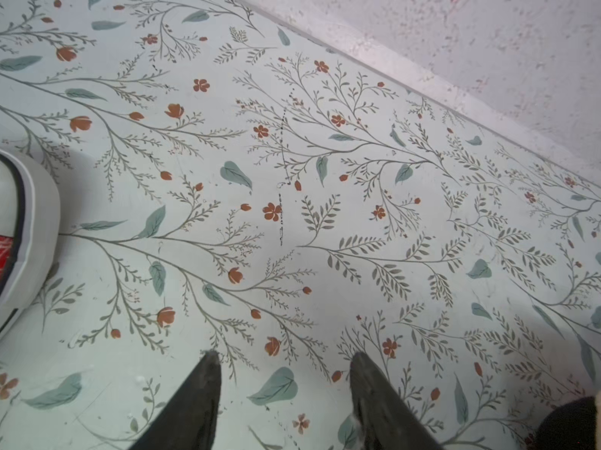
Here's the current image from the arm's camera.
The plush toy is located 24.8 centimetres from the end effector's fingertips.
